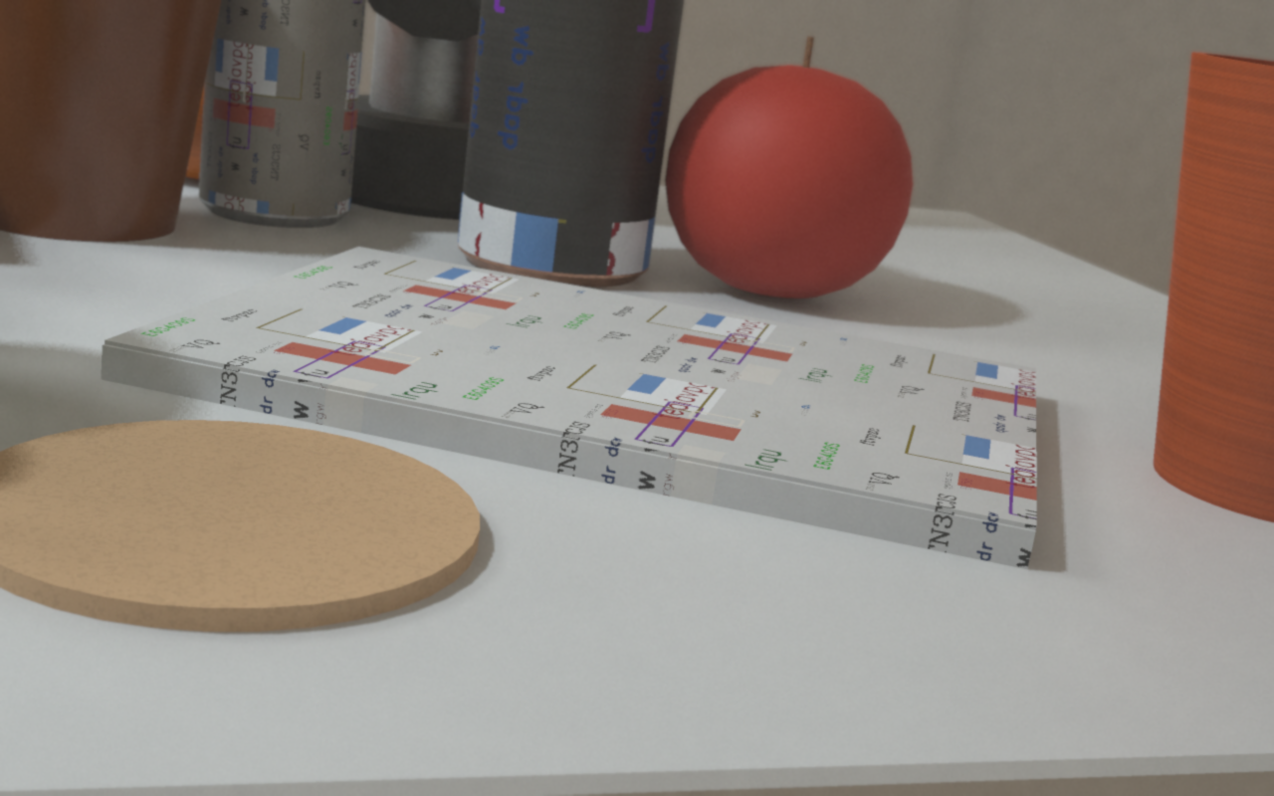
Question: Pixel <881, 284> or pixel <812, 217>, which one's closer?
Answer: pixel <812, 217>

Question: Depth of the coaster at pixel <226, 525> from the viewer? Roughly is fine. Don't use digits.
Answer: two hundred seventy-three millimetres

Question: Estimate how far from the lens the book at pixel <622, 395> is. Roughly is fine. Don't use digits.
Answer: three hundred sixty-five millimetres

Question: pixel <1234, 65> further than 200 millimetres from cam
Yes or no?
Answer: yes

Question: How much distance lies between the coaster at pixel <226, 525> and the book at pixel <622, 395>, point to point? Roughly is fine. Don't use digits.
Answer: one hundred seventeen millimetres

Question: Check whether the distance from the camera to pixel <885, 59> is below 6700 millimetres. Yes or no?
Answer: yes

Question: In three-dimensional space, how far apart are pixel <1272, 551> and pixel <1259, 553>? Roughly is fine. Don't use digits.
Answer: five millimetres

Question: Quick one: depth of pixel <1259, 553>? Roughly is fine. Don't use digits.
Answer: three hundred forty-three millimetres

